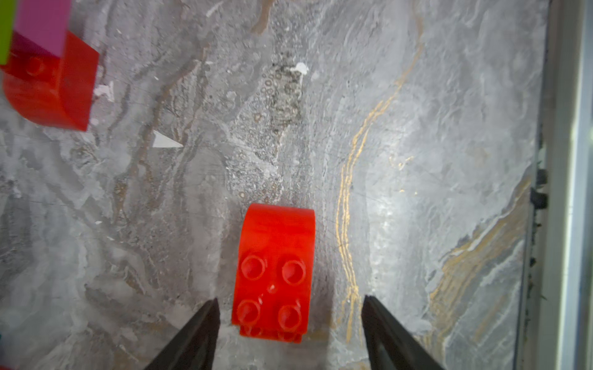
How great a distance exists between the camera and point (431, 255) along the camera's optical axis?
12.1 cm

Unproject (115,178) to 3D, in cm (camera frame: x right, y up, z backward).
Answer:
(-10.7, 0.6, -12.7)

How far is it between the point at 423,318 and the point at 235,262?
0.113 m

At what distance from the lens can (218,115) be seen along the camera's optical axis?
128mm

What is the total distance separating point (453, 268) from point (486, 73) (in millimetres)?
112

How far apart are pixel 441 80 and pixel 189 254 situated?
181 millimetres

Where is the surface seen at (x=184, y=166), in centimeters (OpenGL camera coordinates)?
(-6.5, 1.3, -12.7)

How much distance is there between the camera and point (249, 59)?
12.9 centimetres

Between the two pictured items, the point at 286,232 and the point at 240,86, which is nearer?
the point at 286,232

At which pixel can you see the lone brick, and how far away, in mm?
(275,272), 85 mm

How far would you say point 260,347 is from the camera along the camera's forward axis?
0.393 ft

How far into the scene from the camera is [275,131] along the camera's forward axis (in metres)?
0.127

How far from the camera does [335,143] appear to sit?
0.412 ft

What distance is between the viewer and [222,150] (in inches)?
4.98

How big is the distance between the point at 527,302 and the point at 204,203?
0.195 m

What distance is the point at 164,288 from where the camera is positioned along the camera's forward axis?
123 mm

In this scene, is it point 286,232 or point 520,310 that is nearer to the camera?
point 286,232
